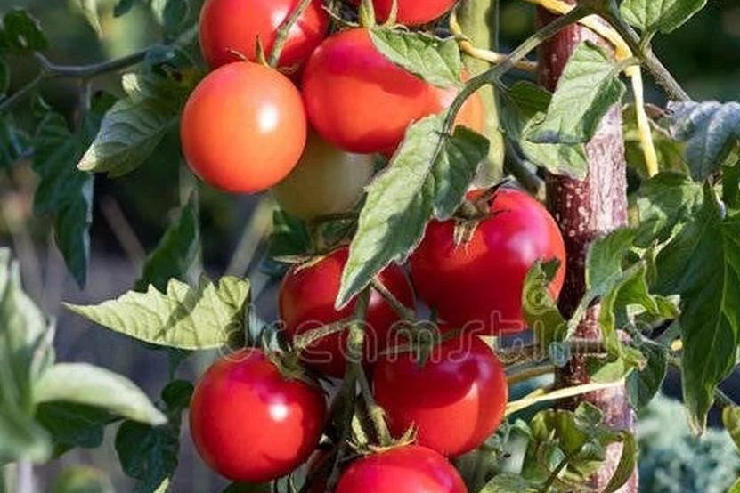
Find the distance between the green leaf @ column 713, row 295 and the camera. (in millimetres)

804 mm

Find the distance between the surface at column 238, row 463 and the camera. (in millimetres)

838 mm

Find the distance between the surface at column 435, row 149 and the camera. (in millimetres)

787 mm

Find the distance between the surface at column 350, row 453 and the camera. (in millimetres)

847 mm

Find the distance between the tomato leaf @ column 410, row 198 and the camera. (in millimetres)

778 mm

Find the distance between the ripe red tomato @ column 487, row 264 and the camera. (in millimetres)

815 mm

